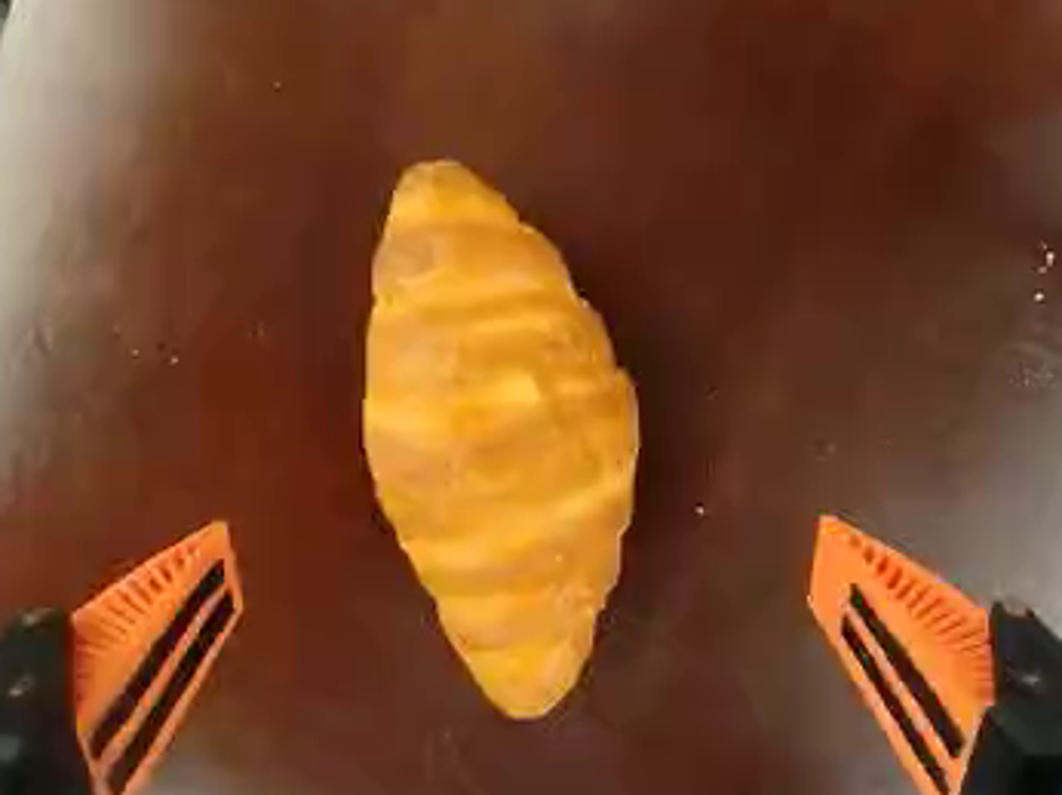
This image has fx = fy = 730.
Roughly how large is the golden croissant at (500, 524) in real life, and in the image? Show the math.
True size ≈ 13.2 cm
Edges: (500, 197), (500, 707)
Size in the image = 707 - 197 = 510 px
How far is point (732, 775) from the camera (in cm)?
21.9
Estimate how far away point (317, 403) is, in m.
0.214
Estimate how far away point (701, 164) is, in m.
0.200
